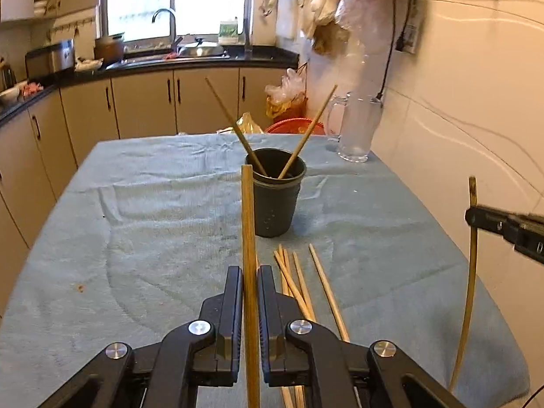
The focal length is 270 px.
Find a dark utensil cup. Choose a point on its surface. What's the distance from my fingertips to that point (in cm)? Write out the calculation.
Where the fingertips would meet: at (249, 274), depth ≈ 13.1 cm
Dark utensil cup: at (275, 193), depth ≈ 33.4 cm
Forward = object depth - fingertip depth = 33.4 - 13.1 = 20.3 cm
Right of the fingertips ≈ 3.1 cm
Down from the fingertips ≈ -4.8 cm
Total distance = sqrt(forward^2 + right^2 + down^2) = sqrt(20.3^2 + 3.1^2 + (-4.8)^2) = 21.1 cm
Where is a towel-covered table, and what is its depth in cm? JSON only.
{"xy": [164, 228], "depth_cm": 38.1}
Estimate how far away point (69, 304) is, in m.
0.258
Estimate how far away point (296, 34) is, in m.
1.330
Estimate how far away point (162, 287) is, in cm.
30.0
